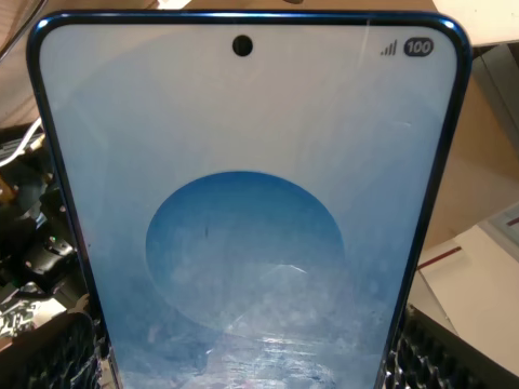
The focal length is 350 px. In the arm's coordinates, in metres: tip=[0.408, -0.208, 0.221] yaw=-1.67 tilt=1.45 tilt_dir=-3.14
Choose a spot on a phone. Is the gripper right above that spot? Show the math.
Phone: pixel (251, 125)
Going straight down, the gripper lands at: (247, 319)
Gap right in the picture ≈ 0.033 m
Gap up in the picture ≈ 0.012 m
Picture right, in the arm's axes = (cos(yaw), sin(yaw)) = (cos(-1.67), sin(-1.67)) = (-0.099, -0.995)
Picture up, in the arm's axes = (-sin(yaw), cos(yaw)) = (0.995, -0.099)
Move = gap right · picture right + gap up · picture up = 0.033 · (-0.099, -0.995) + 0.012 · (0.995, -0.099) = (0.009, -0.034) m
Goal = tip + move = (0.408, -0.208) + (0.009, -0.034) = (0.417, -0.242) m
Length of the move = √(0.009² + (-0.034)²) = 0.035 m
Lined up (within 0.02 m)? 0.035 ≥ 0.02, so no
